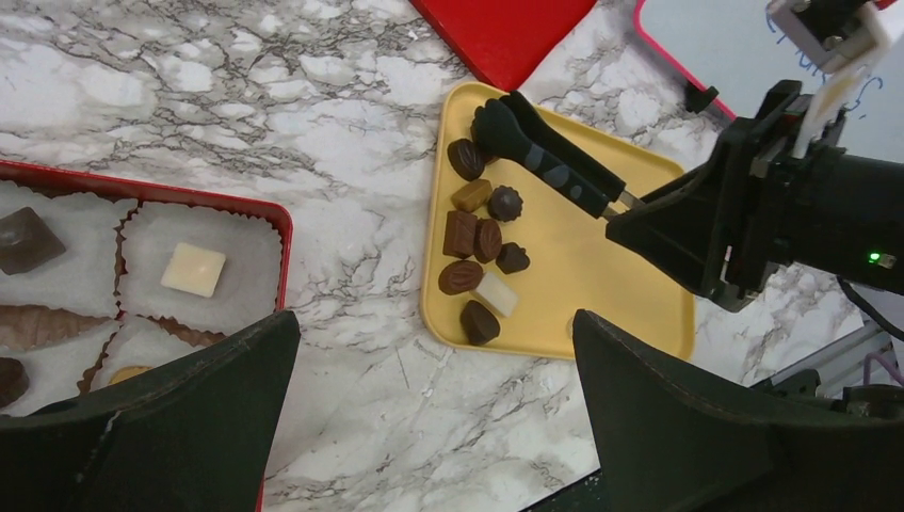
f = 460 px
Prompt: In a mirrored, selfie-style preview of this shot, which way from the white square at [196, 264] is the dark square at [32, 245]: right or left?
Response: Right

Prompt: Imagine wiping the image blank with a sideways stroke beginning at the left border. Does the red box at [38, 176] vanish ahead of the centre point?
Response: Yes

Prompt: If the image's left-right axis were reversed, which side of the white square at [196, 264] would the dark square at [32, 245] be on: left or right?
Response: Right

